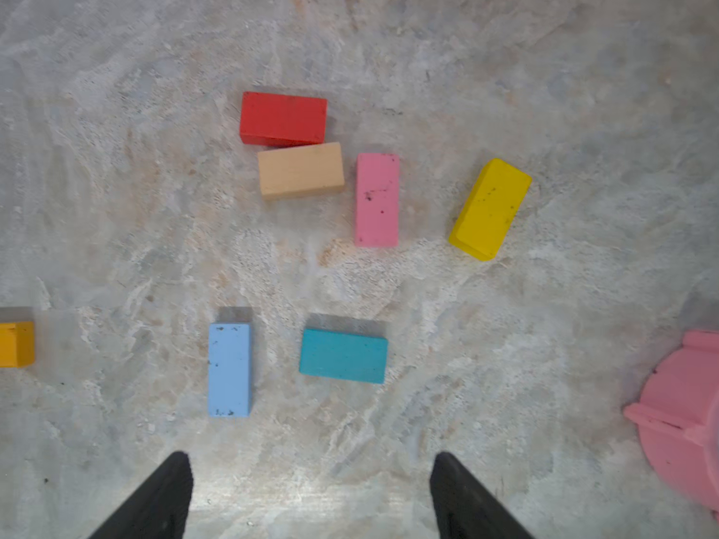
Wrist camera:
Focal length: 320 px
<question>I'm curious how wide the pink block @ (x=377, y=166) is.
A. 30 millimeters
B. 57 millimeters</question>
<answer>A.</answer>
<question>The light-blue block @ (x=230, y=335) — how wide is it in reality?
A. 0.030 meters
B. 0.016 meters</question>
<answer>A.</answer>
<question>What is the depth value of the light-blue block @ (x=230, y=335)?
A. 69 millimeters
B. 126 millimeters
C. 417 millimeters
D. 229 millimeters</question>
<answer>D.</answer>
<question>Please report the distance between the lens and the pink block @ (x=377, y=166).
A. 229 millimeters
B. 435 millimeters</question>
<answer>A.</answer>
